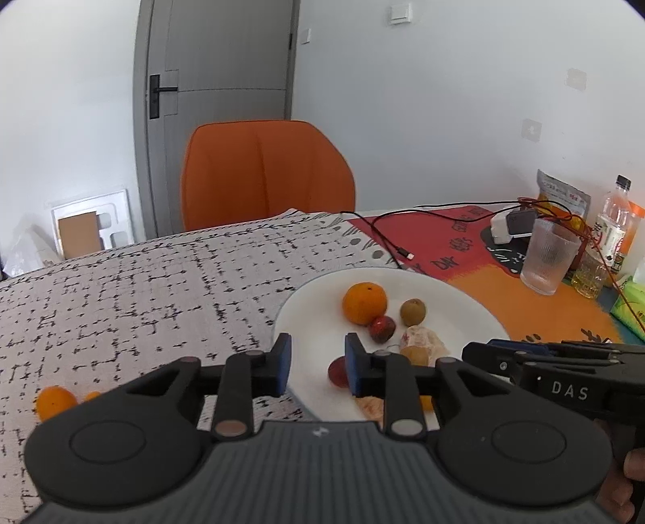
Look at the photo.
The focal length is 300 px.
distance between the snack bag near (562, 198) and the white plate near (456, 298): 46.5 centimetres
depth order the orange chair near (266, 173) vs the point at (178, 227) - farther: The point at (178, 227)
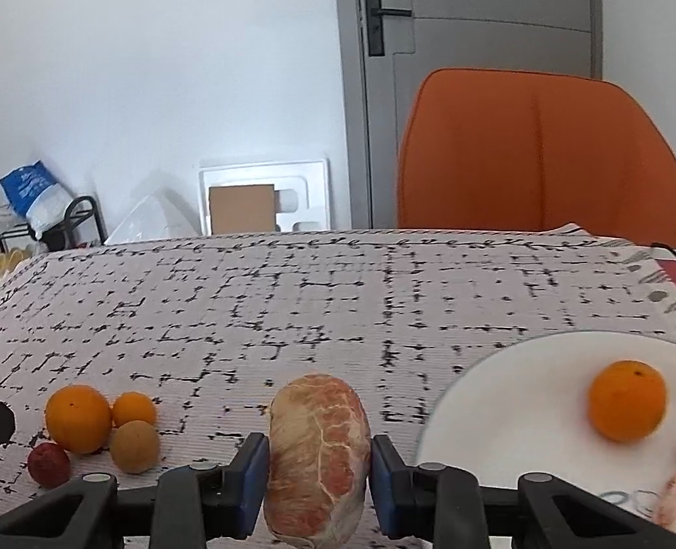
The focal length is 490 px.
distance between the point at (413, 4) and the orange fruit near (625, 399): 152.9 centimetres
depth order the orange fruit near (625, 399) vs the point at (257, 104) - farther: The point at (257, 104)
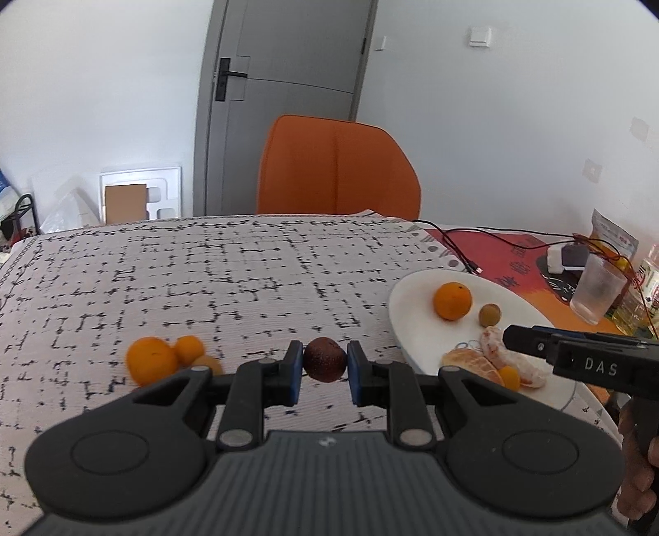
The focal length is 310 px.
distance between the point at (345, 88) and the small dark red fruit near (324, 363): 175.3 centimetres
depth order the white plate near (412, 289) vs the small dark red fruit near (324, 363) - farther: The white plate
